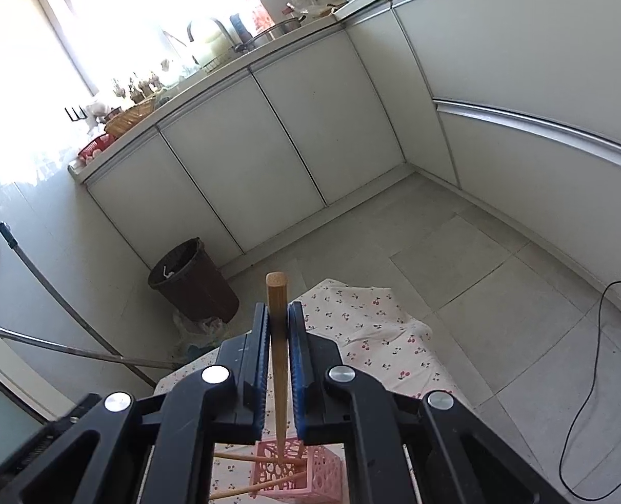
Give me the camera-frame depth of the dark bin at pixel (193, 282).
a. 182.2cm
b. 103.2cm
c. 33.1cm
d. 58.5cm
b
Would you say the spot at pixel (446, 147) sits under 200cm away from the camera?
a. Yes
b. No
a
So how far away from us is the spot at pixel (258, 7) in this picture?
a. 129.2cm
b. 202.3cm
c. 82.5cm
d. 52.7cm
a
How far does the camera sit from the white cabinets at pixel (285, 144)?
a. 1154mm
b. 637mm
a
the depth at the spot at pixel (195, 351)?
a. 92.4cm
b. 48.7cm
a
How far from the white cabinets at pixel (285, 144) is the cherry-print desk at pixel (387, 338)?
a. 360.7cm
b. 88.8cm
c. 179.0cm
b
